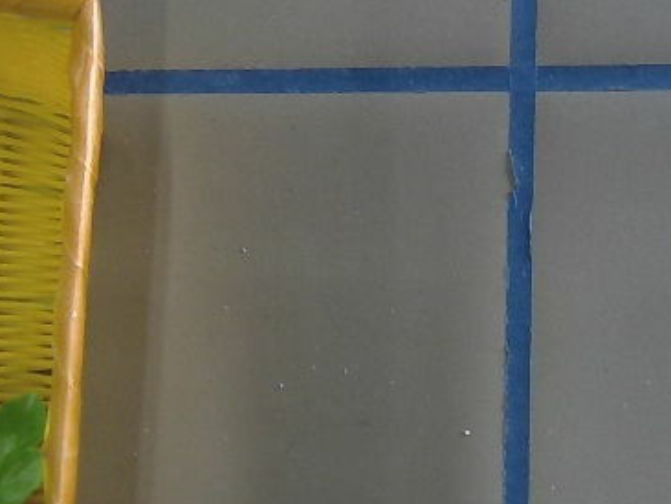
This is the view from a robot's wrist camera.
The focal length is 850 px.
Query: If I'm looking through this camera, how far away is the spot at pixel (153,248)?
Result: The spot at pixel (153,248) sits about 14 in away.
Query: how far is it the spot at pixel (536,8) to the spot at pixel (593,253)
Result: Close to 4 in.
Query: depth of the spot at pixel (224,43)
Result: I'd say 14 in.
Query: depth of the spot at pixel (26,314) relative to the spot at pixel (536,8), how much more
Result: About 2 in further away.
